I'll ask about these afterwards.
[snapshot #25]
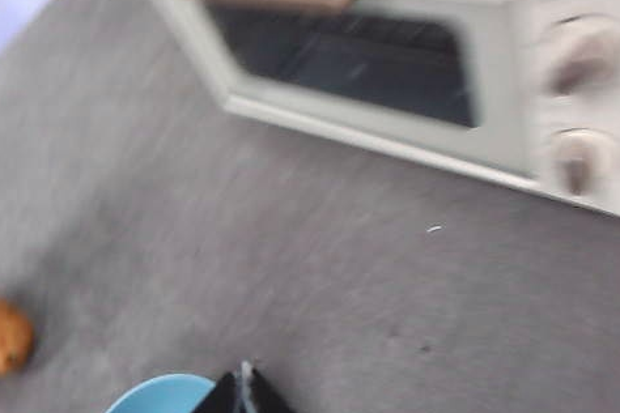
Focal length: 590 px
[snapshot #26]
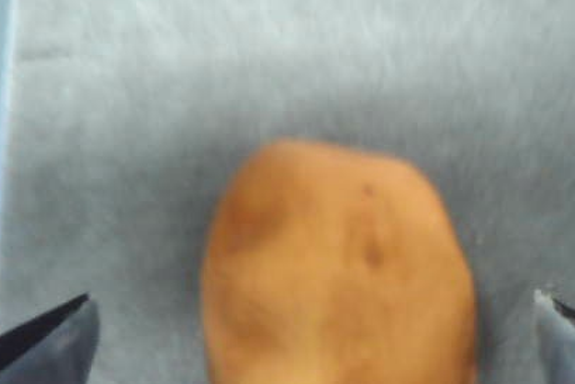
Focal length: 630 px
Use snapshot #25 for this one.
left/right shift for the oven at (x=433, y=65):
right: 0.11 meters
